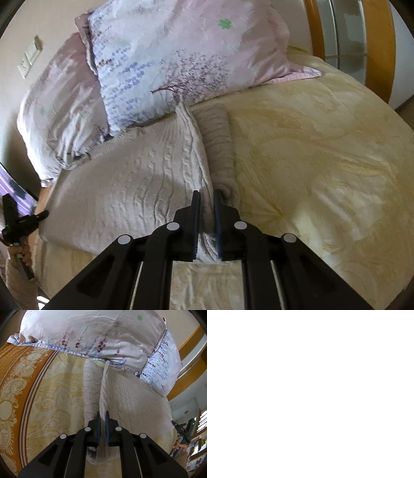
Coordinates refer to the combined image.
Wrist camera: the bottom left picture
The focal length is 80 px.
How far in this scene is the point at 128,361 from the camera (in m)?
0.251

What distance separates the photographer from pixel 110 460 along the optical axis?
0.340 feet

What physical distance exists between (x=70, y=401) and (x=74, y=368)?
0.092m

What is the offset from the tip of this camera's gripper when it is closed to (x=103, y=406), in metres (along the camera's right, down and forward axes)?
(0.001, -0.015, 0.003)

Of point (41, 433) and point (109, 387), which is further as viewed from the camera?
point (109, 387)

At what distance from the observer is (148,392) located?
317 millimetres

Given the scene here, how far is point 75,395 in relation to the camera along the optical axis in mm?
146

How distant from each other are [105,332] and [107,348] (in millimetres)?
51

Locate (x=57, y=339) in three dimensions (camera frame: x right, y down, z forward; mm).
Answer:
(-119, -144, 143)

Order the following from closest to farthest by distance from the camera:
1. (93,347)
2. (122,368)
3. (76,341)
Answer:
(76,341) → (93,347) → (122,368)

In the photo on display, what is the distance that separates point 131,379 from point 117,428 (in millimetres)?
248

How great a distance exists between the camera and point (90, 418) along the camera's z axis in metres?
0.120

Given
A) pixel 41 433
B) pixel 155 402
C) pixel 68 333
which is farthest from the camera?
pixel 155 402

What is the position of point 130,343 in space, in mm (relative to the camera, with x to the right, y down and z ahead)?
(90, -169, 214)

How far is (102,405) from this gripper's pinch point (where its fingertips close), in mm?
16

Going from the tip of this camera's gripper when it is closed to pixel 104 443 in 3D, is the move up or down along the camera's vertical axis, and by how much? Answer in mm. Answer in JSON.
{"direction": "down", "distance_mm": 43}

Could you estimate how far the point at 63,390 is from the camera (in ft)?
0.449

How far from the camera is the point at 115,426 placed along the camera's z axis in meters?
0.084

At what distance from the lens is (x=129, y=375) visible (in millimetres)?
291

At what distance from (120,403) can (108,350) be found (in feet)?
0.515

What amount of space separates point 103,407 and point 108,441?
71 millimetres

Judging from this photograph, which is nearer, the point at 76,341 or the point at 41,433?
the point at 41,433

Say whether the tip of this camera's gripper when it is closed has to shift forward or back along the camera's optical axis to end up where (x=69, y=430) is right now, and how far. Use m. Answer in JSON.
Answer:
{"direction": "back", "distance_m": 0.025}

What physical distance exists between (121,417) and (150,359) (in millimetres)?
326

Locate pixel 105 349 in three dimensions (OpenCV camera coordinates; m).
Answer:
(0.008, -0.131, 0.207)

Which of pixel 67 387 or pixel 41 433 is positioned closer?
pixel 41 433

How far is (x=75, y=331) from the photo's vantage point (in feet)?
0.452
